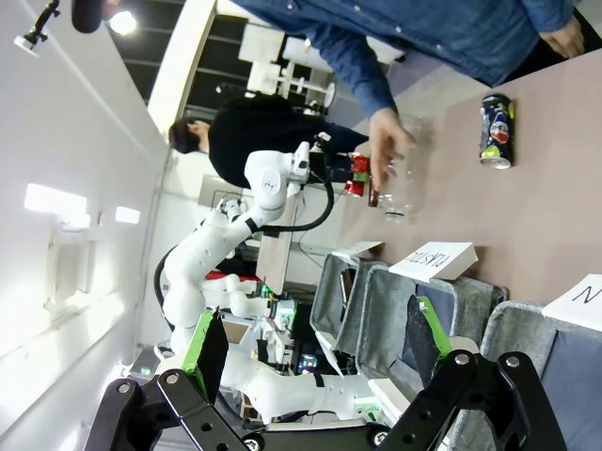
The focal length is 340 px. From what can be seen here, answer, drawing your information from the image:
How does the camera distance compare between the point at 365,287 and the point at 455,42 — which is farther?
the point at 365,287

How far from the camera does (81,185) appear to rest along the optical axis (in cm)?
255.0

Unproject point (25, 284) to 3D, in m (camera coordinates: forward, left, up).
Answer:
(1.817, 1.915, -0.361)

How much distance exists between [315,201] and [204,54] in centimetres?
437.1

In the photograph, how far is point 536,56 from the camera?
51.2 centimetres

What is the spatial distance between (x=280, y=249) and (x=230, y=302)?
1.599ft

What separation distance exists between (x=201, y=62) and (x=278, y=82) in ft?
5.136

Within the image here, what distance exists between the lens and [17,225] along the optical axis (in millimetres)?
1676

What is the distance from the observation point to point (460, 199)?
571 mm

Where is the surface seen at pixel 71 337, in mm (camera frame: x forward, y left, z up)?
(2546, 2113, -967)

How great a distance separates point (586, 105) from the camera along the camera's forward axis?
0.310m

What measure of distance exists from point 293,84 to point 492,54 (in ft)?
15.143

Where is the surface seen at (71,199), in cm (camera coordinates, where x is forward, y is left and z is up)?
(239.5, 191.2, 27.2)

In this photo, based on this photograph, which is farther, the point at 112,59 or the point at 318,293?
the point at 112,59

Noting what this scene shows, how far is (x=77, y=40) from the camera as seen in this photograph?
186.1 centimetres

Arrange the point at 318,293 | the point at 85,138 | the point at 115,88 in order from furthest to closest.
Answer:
1. the point at 115,88
2. the point at 85,138
3. the point at 318,293

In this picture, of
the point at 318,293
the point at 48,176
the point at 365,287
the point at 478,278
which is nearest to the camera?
the point at 478,278

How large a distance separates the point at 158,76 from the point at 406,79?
409.2 centimetres

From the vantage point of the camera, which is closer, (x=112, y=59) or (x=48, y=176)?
(x=48, y=176)

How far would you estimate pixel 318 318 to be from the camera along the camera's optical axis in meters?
0.988

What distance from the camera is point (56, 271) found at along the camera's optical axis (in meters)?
2.274

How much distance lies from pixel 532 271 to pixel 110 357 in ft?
14.696

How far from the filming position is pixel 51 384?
2.105 meters
